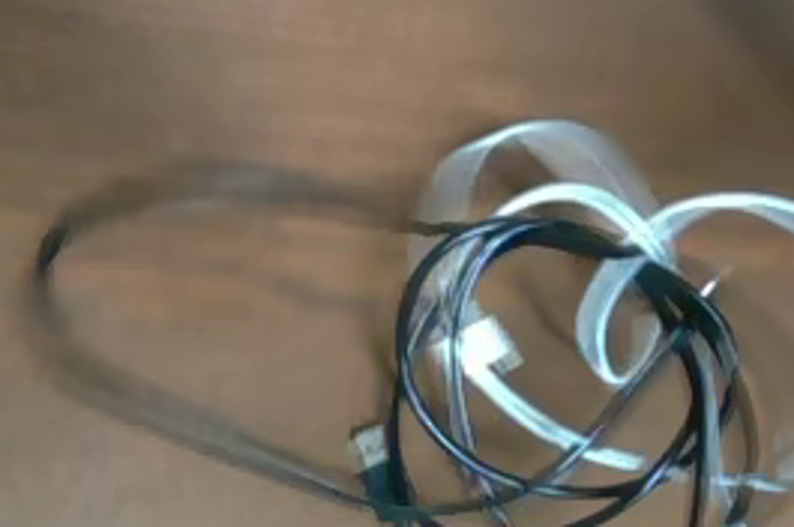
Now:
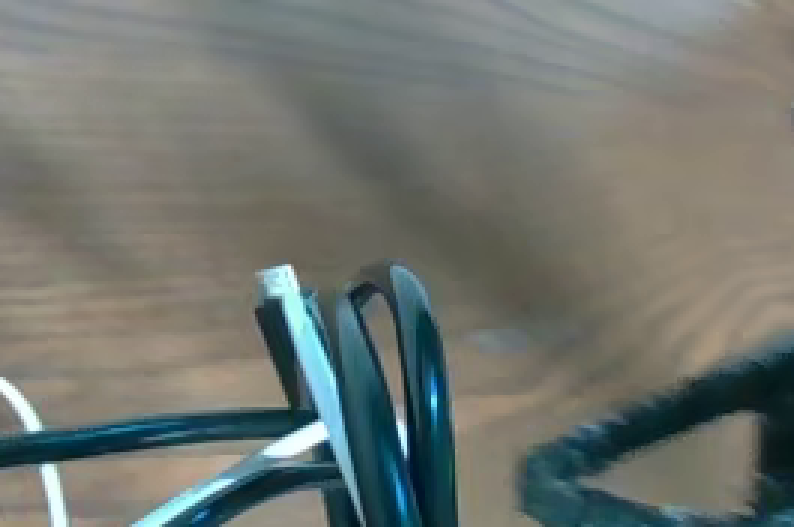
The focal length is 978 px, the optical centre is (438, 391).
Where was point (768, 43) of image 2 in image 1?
out of view
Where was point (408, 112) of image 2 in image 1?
out of view
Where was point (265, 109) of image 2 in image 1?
out of view
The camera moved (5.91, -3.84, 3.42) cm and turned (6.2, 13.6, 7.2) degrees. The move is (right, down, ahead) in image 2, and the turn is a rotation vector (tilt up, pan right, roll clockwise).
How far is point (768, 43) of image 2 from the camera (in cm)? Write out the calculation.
In image 1: out of view, so can't triangulate
Estimated depth ≈ 80.2 cm
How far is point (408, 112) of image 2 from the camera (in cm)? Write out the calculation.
In image 1: out of view, so can't triangulate
Estimated depth ≈ 51.0 cm
